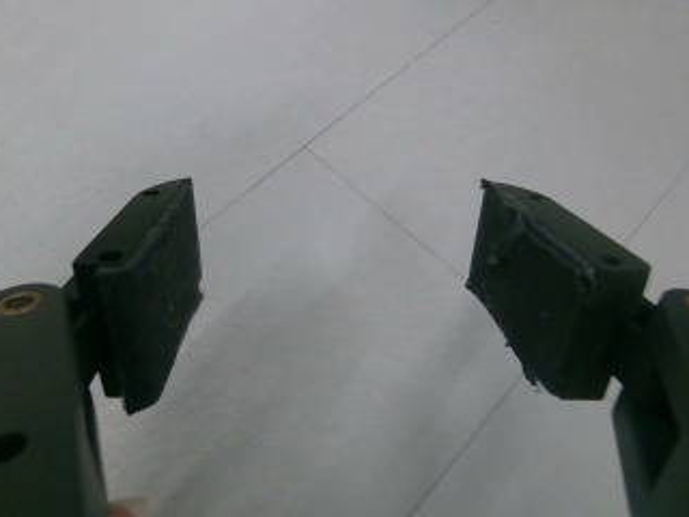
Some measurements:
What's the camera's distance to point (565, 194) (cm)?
15.3 cm
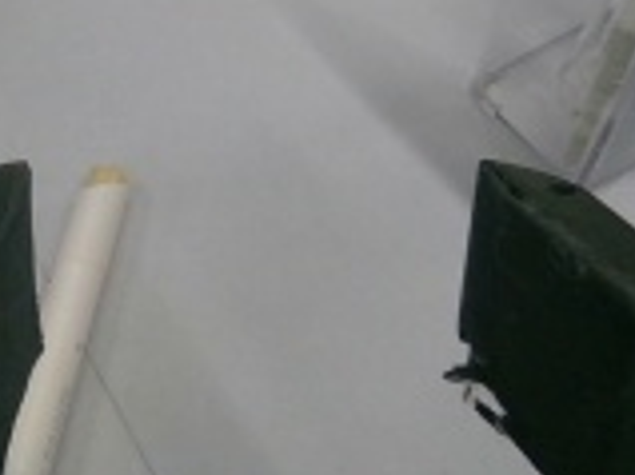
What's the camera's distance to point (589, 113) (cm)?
20.6 cm
